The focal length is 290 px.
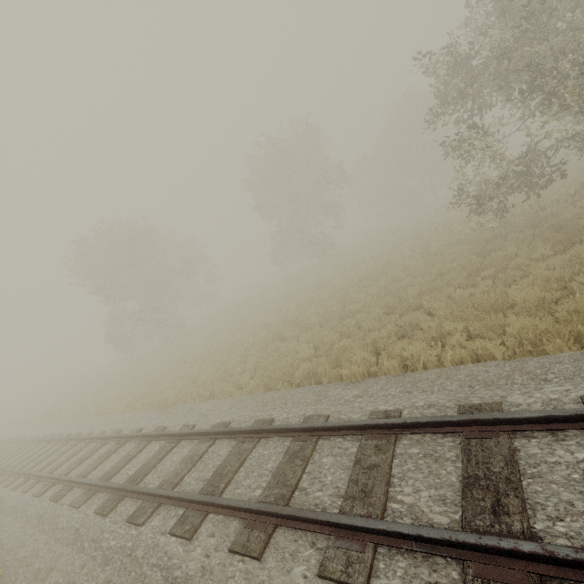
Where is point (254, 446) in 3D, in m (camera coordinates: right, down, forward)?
(-0.74, 3.02, 5.71)

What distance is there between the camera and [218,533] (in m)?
4.19

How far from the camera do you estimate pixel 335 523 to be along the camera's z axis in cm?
330

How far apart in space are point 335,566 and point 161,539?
3106mm

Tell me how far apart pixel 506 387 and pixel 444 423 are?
137cm

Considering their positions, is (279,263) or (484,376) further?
(279,263)

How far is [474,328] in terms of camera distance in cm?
687

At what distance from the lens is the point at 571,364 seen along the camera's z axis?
4.38 m

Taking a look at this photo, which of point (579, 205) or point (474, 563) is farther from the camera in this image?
point (579, 205)

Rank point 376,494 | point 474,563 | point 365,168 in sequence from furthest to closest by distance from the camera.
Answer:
point 365,168 → point 376,494 → point 474,563

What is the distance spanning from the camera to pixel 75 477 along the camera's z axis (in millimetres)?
7590

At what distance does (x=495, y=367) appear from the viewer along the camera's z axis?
5078 mm

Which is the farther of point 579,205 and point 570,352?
point 579,205

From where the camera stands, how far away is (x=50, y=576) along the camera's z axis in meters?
5.13

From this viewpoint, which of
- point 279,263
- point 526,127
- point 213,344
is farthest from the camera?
point 279,263

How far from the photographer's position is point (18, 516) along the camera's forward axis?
7.71 m

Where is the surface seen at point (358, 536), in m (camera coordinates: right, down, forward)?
(0.72, 2.67, 3.20)

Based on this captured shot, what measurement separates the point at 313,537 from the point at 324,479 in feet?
2.65

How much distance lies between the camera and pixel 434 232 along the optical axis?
62.3 feet
